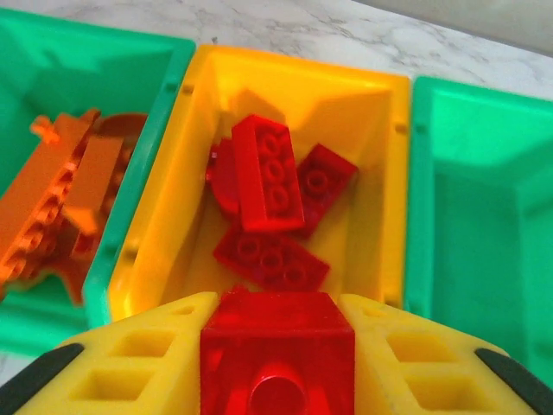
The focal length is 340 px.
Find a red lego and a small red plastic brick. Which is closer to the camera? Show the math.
Red lego: pixel (277, 350), depth ≈ 7.2 cm
Small red plastic brick: pixel (263, 153), depth ≈ 19.7 cm
Depths: 7.2 < 19.7
Closer to the camera: red lego
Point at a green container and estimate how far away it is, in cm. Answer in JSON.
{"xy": [60, 67], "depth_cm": 21.5}
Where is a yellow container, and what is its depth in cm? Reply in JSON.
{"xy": [348, 110], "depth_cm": 20.2}
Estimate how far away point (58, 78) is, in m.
0.226
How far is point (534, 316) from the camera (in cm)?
20.8
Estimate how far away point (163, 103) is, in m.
0.174
